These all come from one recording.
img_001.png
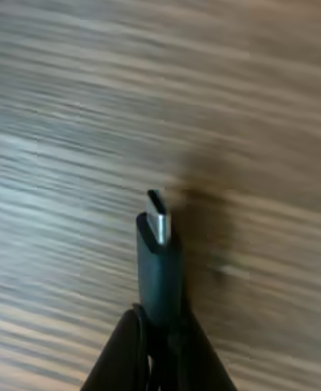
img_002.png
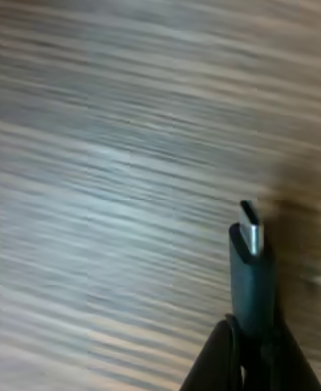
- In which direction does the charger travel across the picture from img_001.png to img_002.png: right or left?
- Right
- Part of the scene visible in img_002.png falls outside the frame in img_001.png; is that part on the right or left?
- Left
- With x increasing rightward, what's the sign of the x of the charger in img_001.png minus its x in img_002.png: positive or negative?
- Negative
